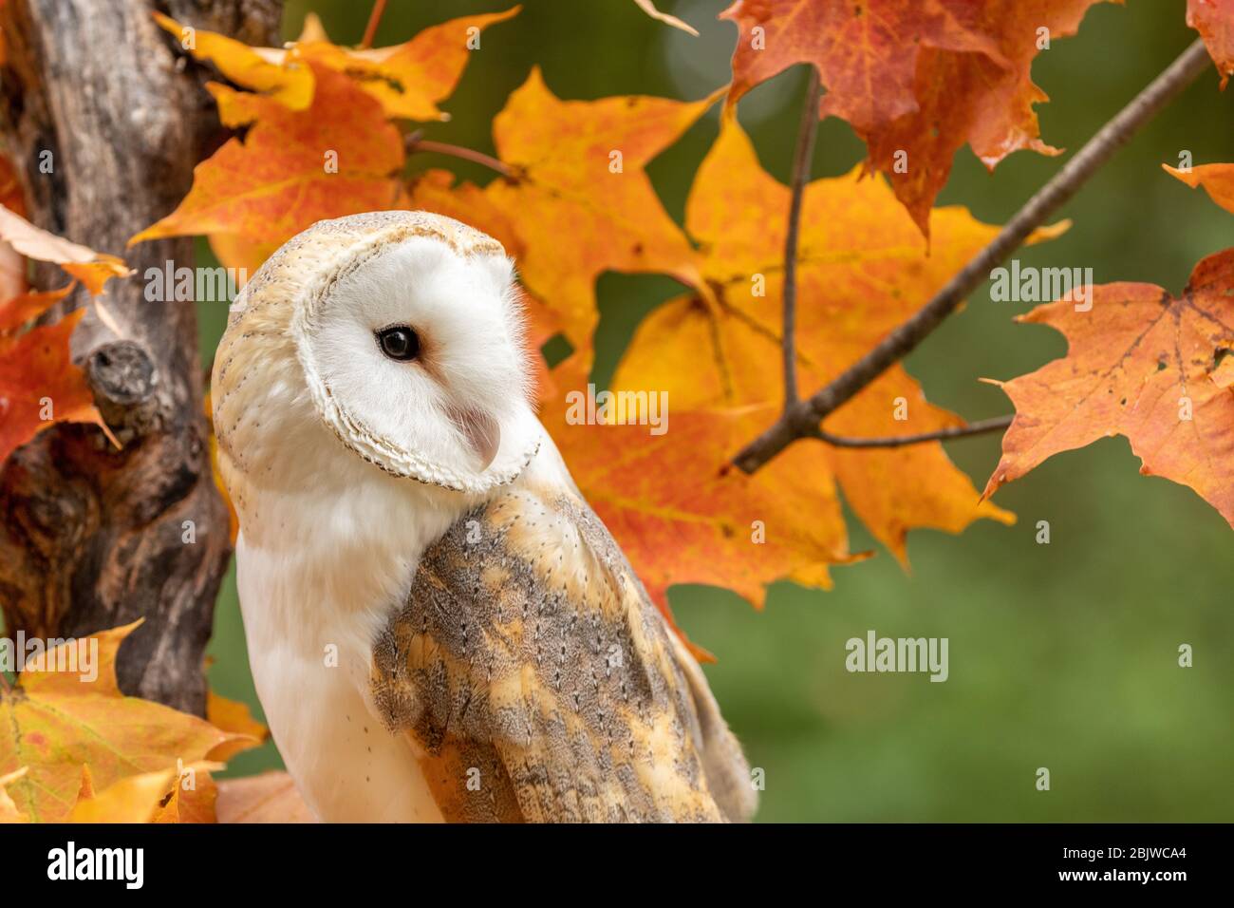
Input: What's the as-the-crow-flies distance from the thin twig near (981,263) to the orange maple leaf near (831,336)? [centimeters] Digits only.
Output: 6.7
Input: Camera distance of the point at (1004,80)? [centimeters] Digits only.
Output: 43.4
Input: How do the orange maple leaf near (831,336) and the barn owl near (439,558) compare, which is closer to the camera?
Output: barn owl
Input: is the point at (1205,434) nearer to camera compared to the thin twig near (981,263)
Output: Yes
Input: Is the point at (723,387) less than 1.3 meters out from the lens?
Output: Yes
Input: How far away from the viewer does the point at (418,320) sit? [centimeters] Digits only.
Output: 42.0
